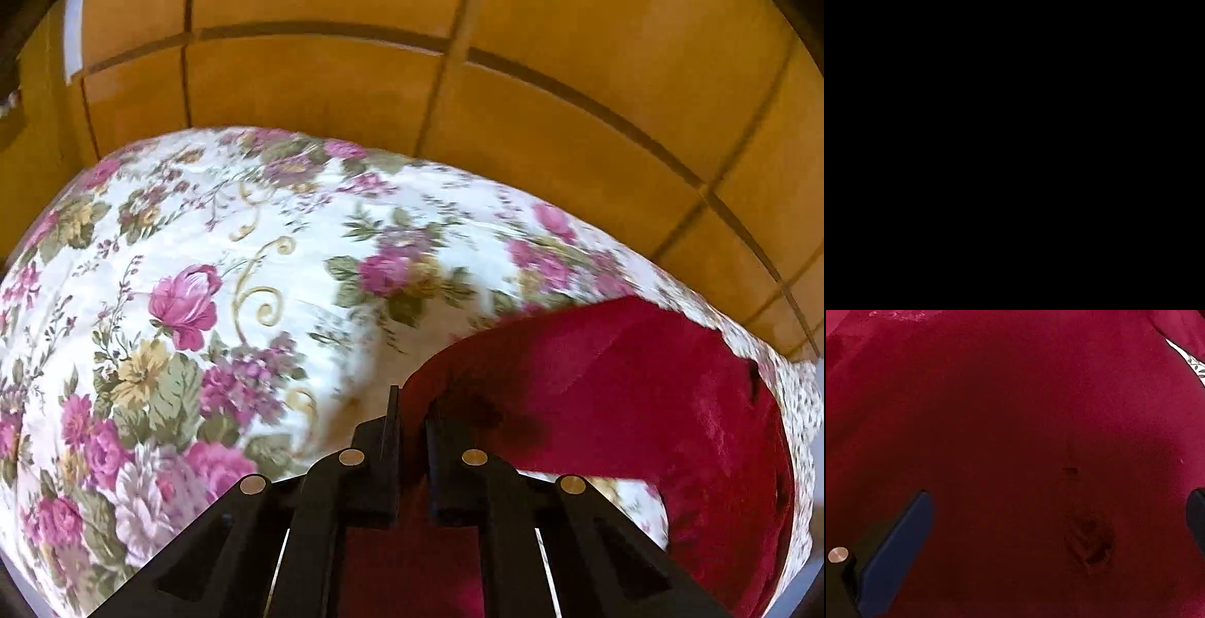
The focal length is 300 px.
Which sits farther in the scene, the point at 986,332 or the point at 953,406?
the point at 986,332

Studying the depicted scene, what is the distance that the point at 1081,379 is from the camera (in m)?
0.203

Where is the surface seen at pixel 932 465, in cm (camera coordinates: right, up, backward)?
(-5.1, -0.2, -18.0)

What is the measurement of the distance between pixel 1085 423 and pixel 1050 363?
6.2 centimetres

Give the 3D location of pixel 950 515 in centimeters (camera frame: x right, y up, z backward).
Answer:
(-3.6, -2.9, -16.3)

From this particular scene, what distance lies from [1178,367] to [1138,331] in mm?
58

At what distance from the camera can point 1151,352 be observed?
203mm

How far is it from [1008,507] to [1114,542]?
0.058 metres

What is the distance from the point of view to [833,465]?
18.7cm

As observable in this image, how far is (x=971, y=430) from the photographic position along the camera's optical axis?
19.1 centimetres

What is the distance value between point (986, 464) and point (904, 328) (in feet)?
0.664

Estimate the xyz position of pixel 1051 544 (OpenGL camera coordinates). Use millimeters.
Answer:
(17, -41, -151)

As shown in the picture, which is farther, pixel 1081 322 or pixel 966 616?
pixel 1081 322

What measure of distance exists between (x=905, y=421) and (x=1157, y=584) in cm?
18.4

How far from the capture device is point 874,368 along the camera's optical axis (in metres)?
0.243

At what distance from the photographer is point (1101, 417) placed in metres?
0.183

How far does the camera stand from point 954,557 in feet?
0.496

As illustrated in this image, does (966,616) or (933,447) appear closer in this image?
(966,616)

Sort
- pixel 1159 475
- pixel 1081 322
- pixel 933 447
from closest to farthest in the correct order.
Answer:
pixel 1159 475, pixel 933 447, pixel 1081 322

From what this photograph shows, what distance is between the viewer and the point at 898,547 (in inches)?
3.45

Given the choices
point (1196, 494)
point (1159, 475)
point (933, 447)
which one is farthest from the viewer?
point (933, 447)

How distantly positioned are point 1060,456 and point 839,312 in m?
0.392

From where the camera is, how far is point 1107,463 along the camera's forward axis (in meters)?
0.168
